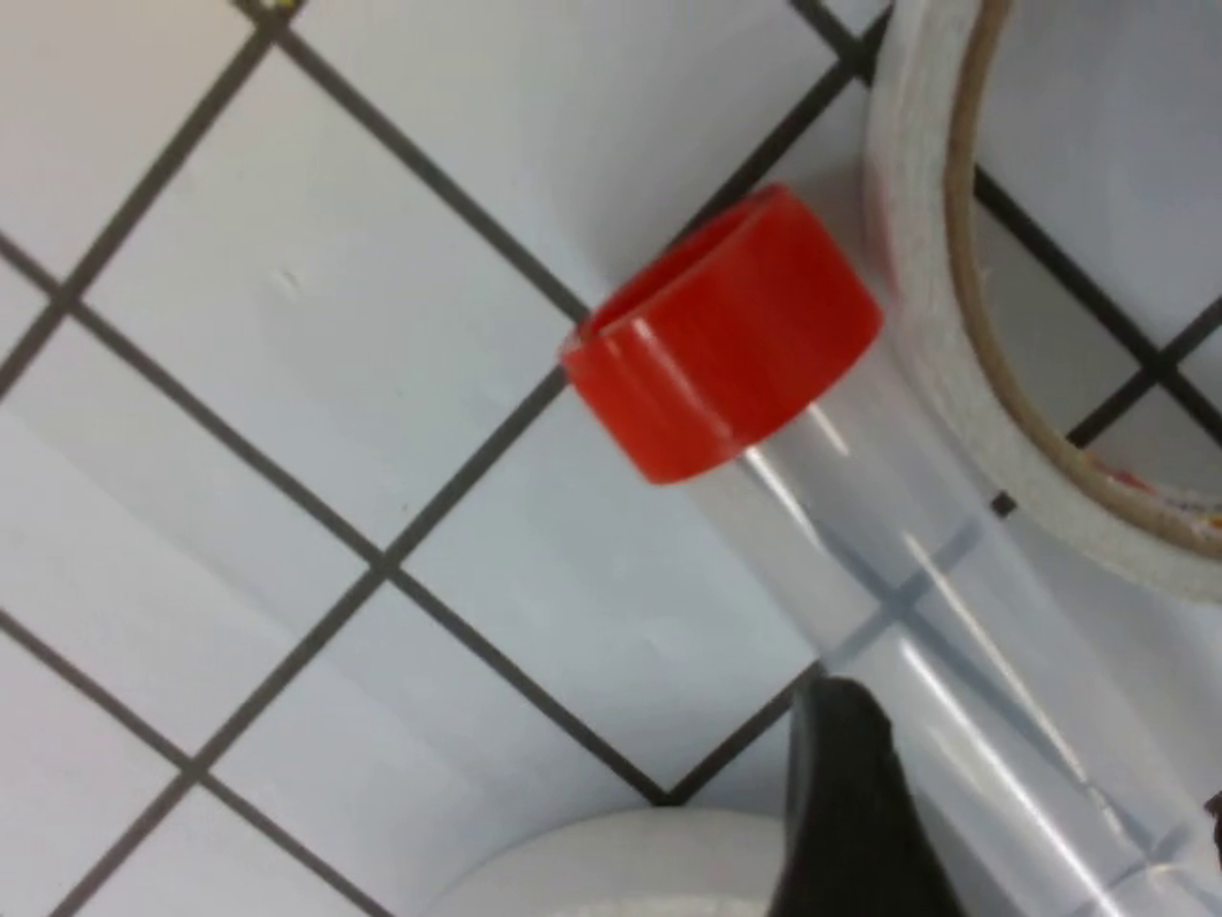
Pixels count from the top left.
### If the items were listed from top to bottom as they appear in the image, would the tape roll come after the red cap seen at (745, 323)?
yes

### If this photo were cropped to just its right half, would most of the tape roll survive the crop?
yes

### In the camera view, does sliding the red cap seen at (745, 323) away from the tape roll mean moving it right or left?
left

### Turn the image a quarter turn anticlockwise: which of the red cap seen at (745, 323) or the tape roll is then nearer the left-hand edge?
the red cap

